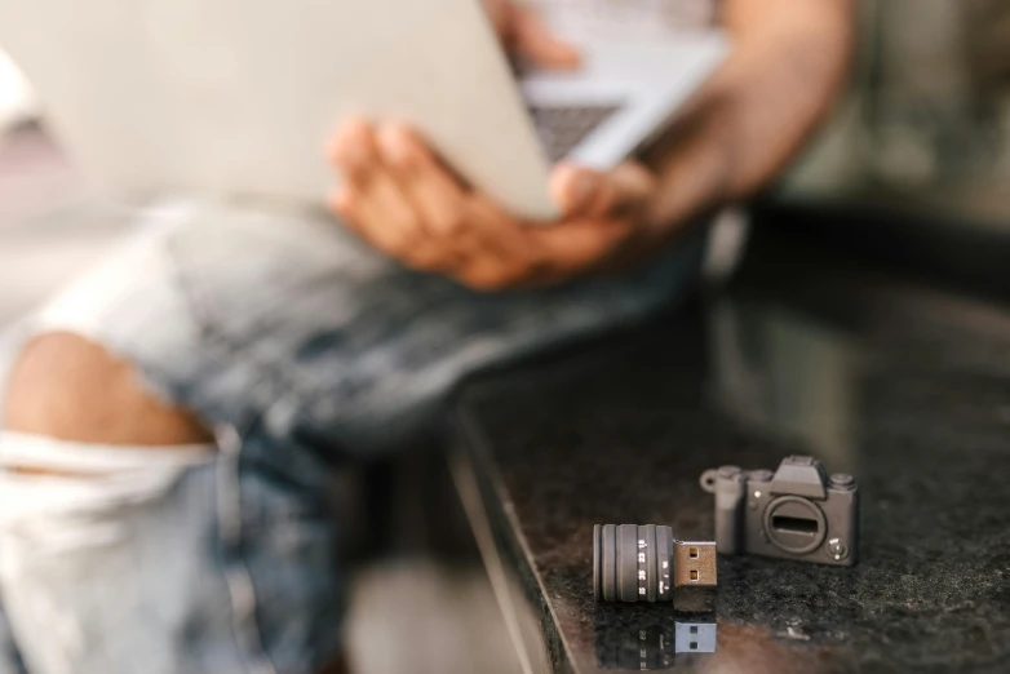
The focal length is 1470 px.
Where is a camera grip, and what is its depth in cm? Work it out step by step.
Position in the image: (730, 509)
Endpoints: (729, 554), (730, 466)
Span in pixels = sqrt((730 - 729)**2 + (554 - 466)**2) = 88 px
Real span ~ 2.5 cm
Distance = focal length * real span / span in pixels = 1470 * 2.5 / 88 = 41.8 cm
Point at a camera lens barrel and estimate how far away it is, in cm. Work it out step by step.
Position in the image: (632, 563)
Endpoints: (593, 553), (670, 571)
Span in pixels = sqrt((670 - 593)**2 + (571 - 553)**2) = 79 px
Real span ~ 2.1 cm
Distance = focal length * real span / span in pixels = 1470 * 2.1 / 79 = 39.1 cm
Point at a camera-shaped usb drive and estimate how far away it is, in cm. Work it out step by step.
Position in the image: (787, 511)
Endpoints: (701, 487), (858, 523)
Span in pixels = sqrt((858 - 701)**2 + (523 - 487)**2) = 161 px
Real span ~ 4.4 cm
Distance = focal length * real span / span in pixels = 1470 * 4.4 / 161 = 40.2 cm
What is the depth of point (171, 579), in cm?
50.6
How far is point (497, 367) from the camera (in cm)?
60.9
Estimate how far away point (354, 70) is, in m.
0.47
